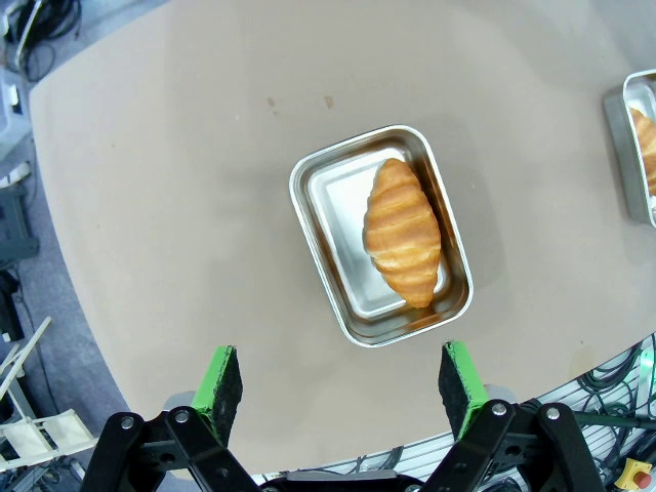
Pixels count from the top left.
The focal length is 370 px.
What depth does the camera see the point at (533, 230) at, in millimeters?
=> 362mm
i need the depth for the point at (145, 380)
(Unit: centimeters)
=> 41.9cm
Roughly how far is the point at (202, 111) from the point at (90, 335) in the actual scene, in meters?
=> 1.356m
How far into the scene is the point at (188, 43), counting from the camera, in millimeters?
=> 343mm
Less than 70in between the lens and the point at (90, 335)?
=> yes
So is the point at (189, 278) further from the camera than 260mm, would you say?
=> yes
